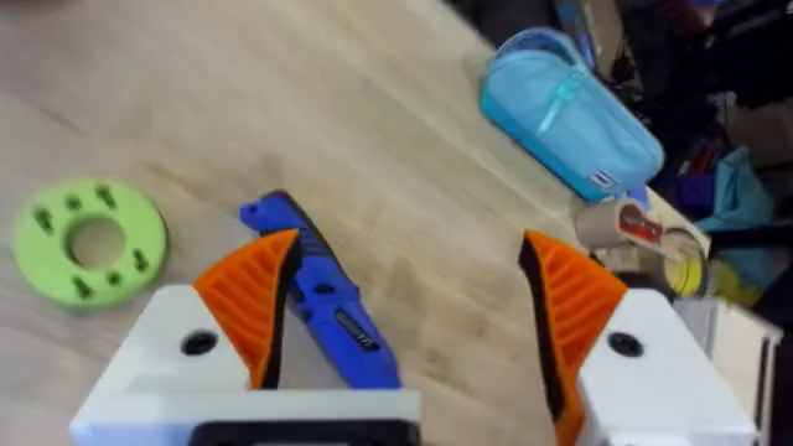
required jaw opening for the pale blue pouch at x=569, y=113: 107mm
